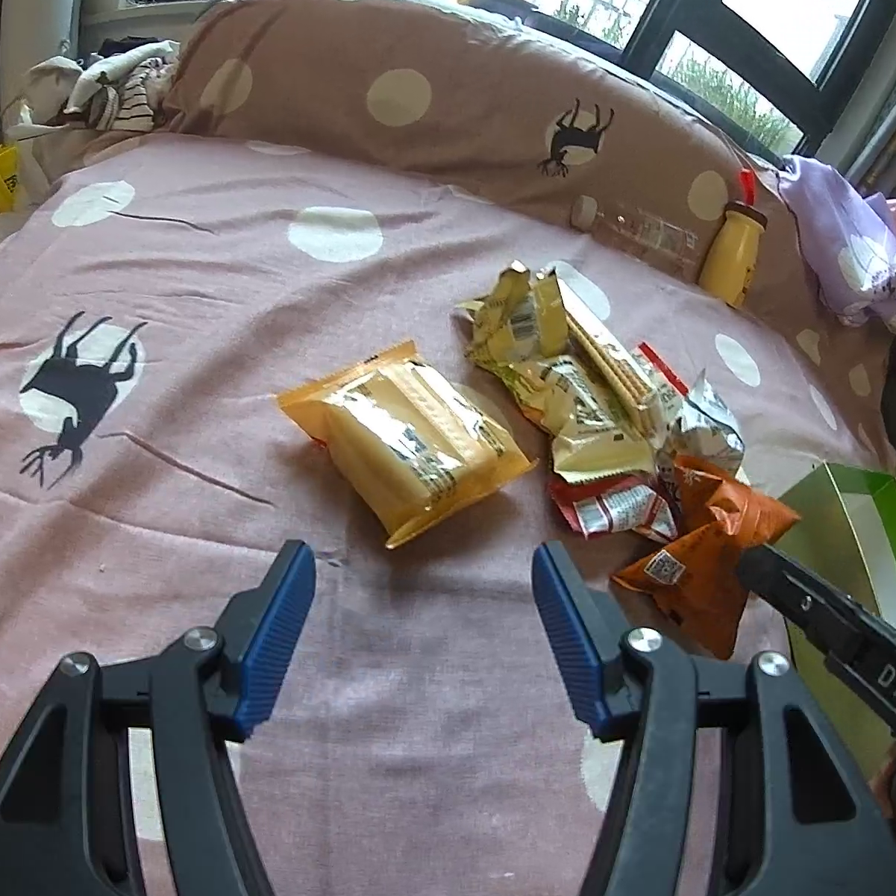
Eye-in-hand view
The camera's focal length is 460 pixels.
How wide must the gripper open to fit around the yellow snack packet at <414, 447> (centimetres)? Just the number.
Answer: 6.5
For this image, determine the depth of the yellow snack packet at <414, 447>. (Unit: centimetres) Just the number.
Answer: 18.3
